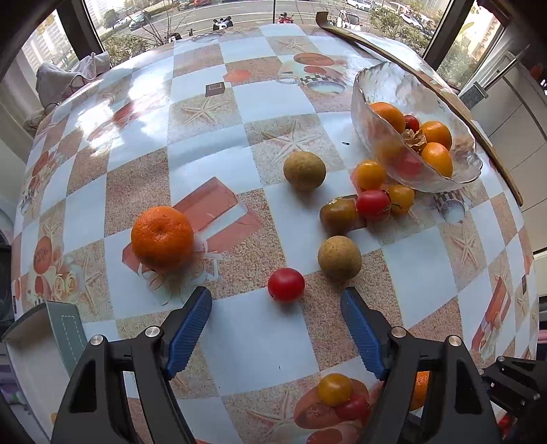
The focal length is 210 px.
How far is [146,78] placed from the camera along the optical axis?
18.0cm

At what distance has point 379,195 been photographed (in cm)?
12.1

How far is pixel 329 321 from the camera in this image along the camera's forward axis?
0.12 metres

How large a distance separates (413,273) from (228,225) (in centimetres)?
13.5

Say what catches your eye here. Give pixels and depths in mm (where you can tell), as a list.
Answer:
- red tomato (285,284): 108 mm
- rippled clear glass bowl (386,85)
- pebbly mandarin (162,236): 98 mm

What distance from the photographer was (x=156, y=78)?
0.590ft

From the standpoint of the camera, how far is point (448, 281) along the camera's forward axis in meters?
0.13

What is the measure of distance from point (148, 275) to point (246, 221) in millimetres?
76

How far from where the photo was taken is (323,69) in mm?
187

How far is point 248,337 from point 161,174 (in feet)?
0.43

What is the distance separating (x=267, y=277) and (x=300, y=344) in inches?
1.82

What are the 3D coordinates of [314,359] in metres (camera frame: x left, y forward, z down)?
(-0.023, 0.111, 0.077)

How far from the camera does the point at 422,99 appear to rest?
0.14 metres

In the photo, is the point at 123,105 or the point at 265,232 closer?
the point at 265,232

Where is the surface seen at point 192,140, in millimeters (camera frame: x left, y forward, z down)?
(67, 150, -75)

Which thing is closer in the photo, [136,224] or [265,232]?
[136,224]

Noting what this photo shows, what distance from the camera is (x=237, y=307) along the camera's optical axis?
0.389ft

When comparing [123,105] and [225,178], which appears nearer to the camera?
[225,178]
